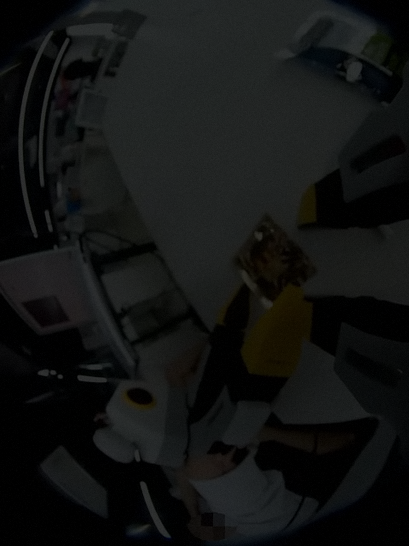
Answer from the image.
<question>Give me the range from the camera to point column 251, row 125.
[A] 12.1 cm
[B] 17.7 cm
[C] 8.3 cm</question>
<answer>A</answer>
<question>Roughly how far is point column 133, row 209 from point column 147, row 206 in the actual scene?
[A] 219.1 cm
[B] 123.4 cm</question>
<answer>A</answer>
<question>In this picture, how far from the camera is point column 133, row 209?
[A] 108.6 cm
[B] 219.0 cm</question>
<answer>B</answer>
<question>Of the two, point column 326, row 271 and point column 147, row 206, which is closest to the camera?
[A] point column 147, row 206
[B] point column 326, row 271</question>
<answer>B</answer>
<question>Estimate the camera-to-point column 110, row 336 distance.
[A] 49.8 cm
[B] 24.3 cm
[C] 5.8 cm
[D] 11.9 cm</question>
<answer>B</answer>
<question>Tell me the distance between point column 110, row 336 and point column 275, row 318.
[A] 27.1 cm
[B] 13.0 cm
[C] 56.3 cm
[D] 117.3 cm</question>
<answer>A</answer>
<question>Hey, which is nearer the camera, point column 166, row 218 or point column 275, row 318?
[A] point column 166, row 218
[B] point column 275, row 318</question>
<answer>B</answer>
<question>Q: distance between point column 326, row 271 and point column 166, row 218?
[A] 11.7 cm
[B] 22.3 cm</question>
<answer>B</answer>
